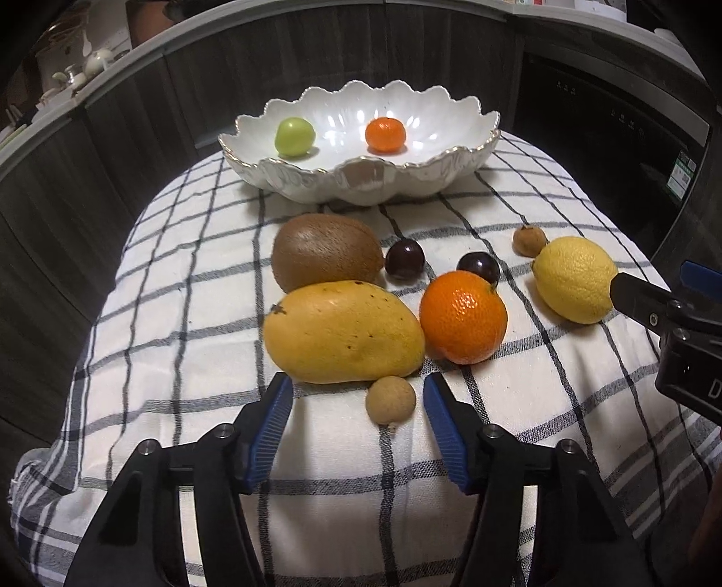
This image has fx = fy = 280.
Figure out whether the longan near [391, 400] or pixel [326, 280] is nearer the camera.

longan near [391, 400]

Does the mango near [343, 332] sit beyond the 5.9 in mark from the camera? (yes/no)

No.

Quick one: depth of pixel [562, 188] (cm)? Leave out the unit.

24.5

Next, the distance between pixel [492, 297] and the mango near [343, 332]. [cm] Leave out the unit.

7.2

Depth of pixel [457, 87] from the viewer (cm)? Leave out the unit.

58.1

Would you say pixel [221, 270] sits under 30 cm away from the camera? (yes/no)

Yes.

